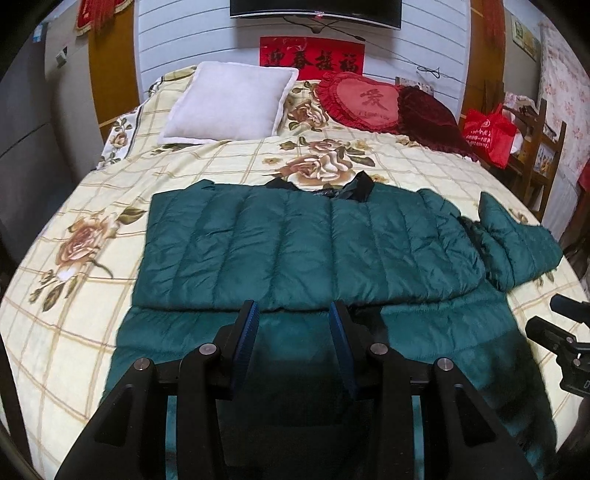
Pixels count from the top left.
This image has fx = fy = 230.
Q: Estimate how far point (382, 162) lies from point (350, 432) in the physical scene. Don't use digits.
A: Fifty-four centimetres
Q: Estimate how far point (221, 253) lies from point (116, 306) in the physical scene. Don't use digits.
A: Sixteen centimetres
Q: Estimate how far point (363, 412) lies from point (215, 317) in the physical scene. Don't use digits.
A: Fourteen centimetres
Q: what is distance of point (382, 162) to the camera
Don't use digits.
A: Fifty centimetres
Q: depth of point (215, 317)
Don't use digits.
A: Eighteen centimetres
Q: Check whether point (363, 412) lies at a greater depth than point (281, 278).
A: No
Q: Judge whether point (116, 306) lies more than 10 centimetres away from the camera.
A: Yes
